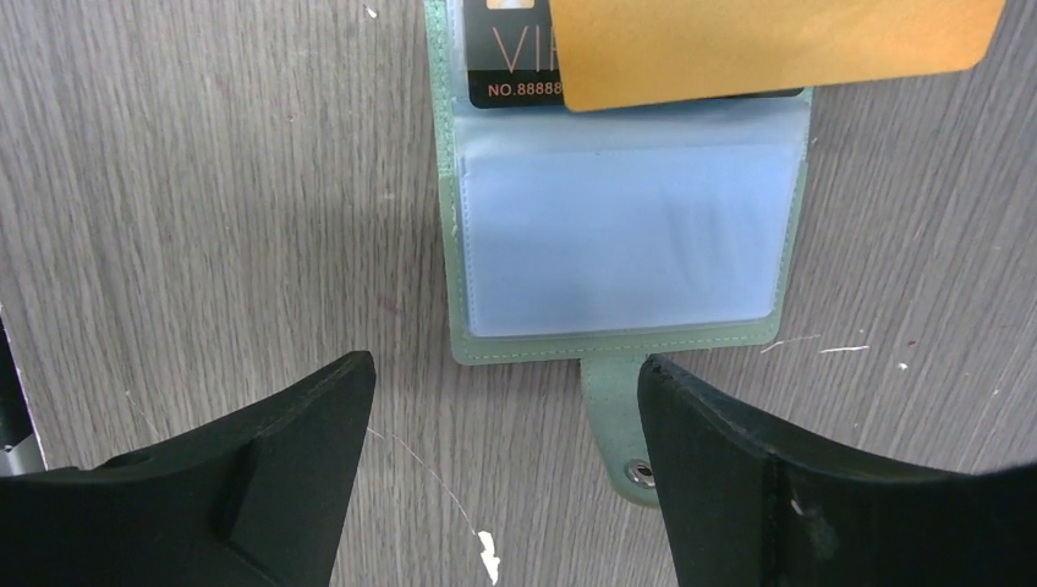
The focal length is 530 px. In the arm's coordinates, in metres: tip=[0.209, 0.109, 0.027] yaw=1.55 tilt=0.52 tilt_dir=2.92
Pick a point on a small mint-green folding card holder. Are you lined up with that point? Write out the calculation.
Small mint-green folding card holder: at (620, 210)
Where the gripper would land: (497, 345)
Gap right in the picture ~ 0.034 m
Gap up in the picture ~ 0.041 m
Picture right, in the arm's axes = (cos(yaw), sin(yaw)) = (cos(1.55), sin(1.55)) = (0.021, 1.000)
Picture up, in the arm's axes = (-sin(yaw), cos(yaw)) = (-1.000, 0.021)
Move = gap right * picture right + gap up * picture up = 0.034 * (0.021, 1.000) + 0.041 * (-1.000, 0.021) = (-0.040, 0.035) m
Target = tip + move = (0.209, 0.109) + (-0.040, 0.035) = (0.169, 0.144) m
Distance to move = sqrt((-0.040)**2 + 0.035**2) = 0.053 m
Lined up (within 0.02 m)? 0.053 >= 0.02, so no
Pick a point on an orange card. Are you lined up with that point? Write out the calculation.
Orange card: at (649, 51)
Where the gripper would land: (497, 345)
Gap right in the picture ~ 0.032 m
Gap up in the picture ~ 0.080 m
Picture right, in the arm's axes = (cos(yaw), sin(yaw)) = (cos(1.55), sin(1.55)) = (0.021, 1.000)
Picture up, in the arm's axes = (-sin(yaw), cos(yaw)) = (-1.000, 0.021)
Move = gap right * picture right + gap up * picture up = 0.032 * (0.021, 1.000) + 0.080 * (-1.000, 0.021) = (-0.079, 0.034) m
Target = tip + move = (0.209, 0.109) + (-0.079, 0.034) = (0.130, 0.143) m
Distance to move = sqrt((-0.079)**2 + 0.034**2) = 0.086 m
Lined up (within 0.02 m)? 0.086 >= 0.02, so no
